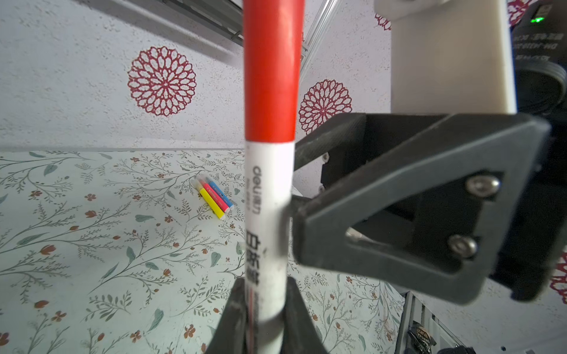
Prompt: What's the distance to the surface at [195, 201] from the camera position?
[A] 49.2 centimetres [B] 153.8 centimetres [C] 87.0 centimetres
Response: A

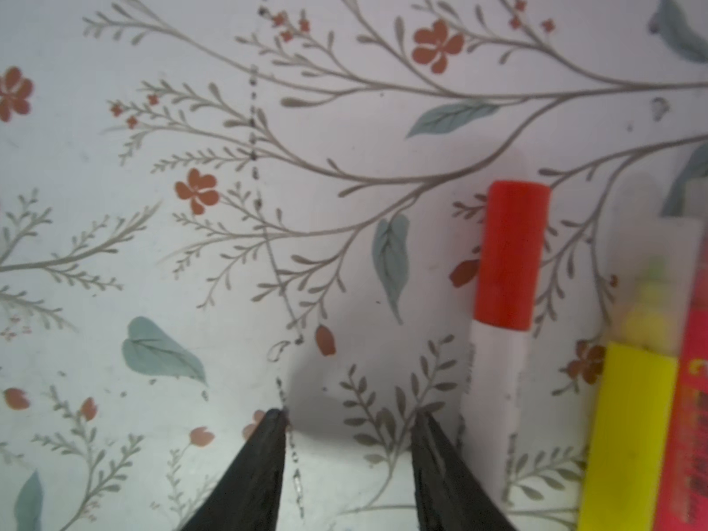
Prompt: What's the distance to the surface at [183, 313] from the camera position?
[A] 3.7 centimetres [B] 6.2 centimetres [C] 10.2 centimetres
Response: C

